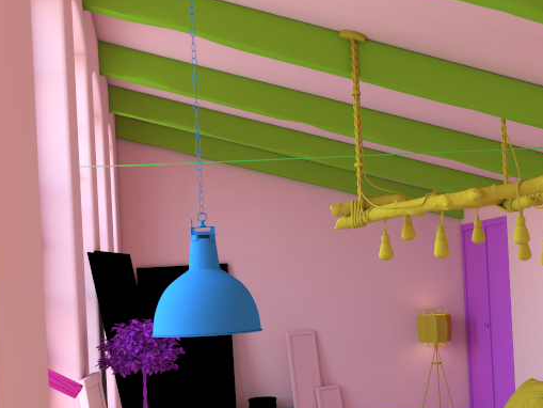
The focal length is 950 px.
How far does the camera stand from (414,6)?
233 inches

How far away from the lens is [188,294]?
434cm

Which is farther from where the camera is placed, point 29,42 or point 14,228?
point 29,42

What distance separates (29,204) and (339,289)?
9438 mm

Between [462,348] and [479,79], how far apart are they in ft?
21.0

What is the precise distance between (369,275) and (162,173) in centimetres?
299

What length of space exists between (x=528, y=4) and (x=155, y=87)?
4518 millimetres

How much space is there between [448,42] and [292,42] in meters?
1.08

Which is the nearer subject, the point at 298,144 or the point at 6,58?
the point at 6,58

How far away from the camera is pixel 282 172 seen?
483 inches

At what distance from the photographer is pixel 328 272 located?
12.4 metres

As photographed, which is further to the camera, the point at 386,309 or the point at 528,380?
the point at 386,309

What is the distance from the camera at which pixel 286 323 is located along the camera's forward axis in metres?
12.2

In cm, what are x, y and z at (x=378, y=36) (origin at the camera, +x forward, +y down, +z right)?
(667, -116, 75)

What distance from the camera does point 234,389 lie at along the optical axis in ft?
38.5

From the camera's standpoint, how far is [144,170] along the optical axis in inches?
480

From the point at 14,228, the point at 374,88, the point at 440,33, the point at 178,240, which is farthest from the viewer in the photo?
the point at 178,240

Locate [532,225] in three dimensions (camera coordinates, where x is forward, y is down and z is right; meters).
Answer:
(10.21, 0.24, 2.86)

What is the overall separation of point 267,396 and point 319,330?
1.10 metres

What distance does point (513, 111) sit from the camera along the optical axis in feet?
22.5

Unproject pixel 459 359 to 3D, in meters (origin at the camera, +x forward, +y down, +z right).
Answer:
(12.47, 2.08, 2.52)

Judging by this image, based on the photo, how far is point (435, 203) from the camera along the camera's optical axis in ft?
19.9

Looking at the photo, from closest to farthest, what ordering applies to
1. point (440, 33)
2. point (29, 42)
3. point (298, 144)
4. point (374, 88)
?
point (29, 42), point (440, 33), point (374, 88), point (298, 144)
